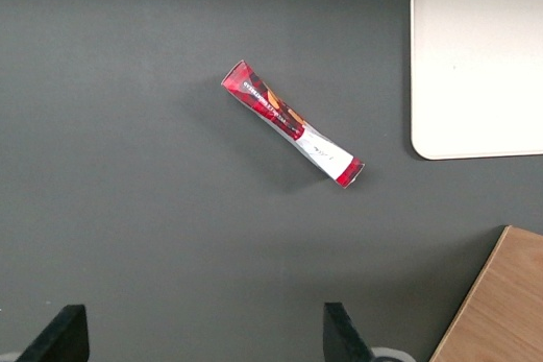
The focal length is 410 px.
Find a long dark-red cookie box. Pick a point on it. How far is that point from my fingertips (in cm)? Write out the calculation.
Where the fingertips would meet: at (202, 307), depth ~ 16.3 cm
Long dark-red cookie box: at (293, 123), depth ~ 50.8 cm
Ahead = object depth - fingertip depth = 50.8 - 16.3 = 34.5 cm
Right of the fingertips ~ 8.9 cm
Down from the fingertips ~ -12.0 cm
Total distance = sqrt(ahead**2 + right**2 + down**2) = sqrt(34.5**2 + 8.9**2 + (-12.0)**2) = 37.6 cm
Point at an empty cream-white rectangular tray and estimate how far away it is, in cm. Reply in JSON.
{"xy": [487, 64], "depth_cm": 59.8}
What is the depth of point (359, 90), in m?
0.61
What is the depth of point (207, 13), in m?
0.60
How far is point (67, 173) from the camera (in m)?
0.64
